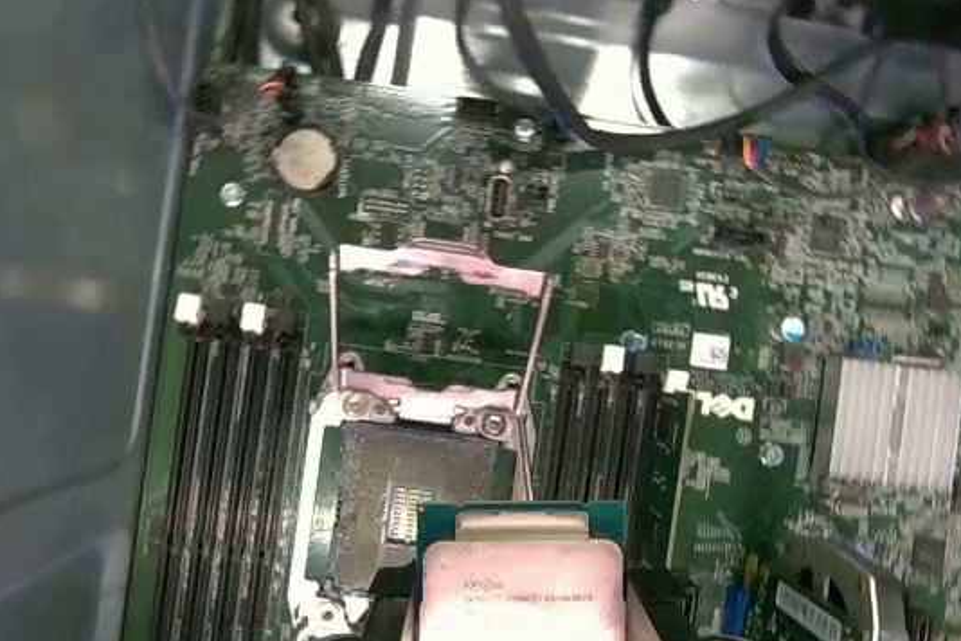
The finned heatsink has a width of 0.044 m.
Relative to the camera, the open socket sits at a depth of 0.239 m.
A string stretched from the open socket @ (395, 492) to the cpu @ (522, 640) would measure 0.103 m.
